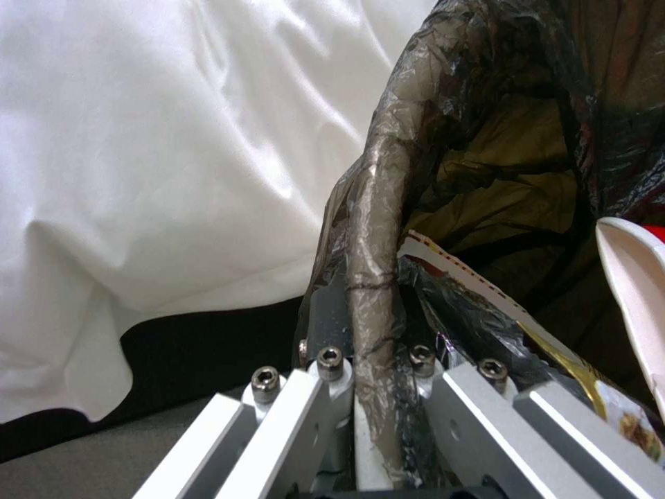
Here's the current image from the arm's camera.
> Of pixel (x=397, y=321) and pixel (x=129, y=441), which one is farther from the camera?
pixel (x=129, y=441)
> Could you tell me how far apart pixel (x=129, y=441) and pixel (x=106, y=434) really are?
around 2.6 cm
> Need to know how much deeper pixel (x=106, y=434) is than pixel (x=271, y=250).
around 15.3 cm
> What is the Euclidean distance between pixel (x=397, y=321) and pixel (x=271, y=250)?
around 15.2 cm
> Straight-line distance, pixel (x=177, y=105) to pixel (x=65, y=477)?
around 41.5 cm
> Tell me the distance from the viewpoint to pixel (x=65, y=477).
around 40.2 cm
